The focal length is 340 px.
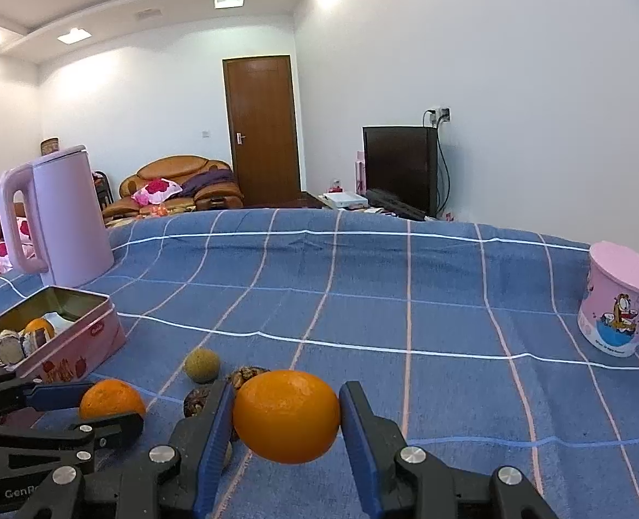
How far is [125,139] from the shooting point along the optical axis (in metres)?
3.610

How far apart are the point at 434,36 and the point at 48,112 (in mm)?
4583

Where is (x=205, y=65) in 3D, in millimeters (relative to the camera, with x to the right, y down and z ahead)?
(-1367, -2568, 3650)

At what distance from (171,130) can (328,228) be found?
13.693 feet

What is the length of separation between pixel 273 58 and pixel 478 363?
4.649 m

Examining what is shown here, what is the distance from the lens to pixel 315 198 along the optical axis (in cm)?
423.1

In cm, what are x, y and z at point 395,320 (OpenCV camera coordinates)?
(7.2, 5.6, 30.8)

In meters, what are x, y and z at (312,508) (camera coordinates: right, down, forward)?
(0.000, 0.126, 0.136)

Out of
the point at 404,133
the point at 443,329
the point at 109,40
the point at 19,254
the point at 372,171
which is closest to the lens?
the point at 443,329

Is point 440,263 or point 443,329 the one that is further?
point 440,263

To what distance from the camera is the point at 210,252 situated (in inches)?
17.45

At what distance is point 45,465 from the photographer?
0.082m

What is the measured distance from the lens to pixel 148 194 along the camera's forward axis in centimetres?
314.8

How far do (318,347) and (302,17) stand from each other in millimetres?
4380

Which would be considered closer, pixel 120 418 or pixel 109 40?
pixel 120 418

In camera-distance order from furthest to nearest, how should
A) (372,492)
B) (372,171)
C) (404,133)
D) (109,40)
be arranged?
(109,40) > (372,171) > (404,133) > (372,492)

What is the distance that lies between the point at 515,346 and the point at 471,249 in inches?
5.45

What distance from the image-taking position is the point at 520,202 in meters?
1.147

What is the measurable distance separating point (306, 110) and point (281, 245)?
13.064 feet

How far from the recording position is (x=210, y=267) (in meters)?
0.427

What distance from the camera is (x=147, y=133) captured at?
368.5 centimetres

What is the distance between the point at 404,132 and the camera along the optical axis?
165.8 cm

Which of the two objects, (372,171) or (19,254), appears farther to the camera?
(372,171)
